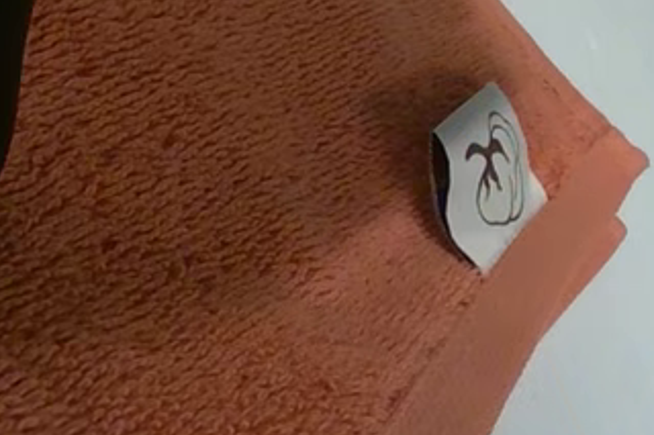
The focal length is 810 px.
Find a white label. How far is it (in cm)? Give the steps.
Location: (485, 176)
Edges: (458, 110), (507, 246)
Apparent span = √((507 − 458)² + (246 − 110)²) = 145 px
Real span ≈ 3.3 cm
Distance from the camera = focal length × real span / apparent span = 810 × 3.3 / 145 = 18.4 cm
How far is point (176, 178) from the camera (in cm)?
13.2
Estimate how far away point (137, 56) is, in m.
0.139
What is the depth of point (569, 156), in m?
0.223
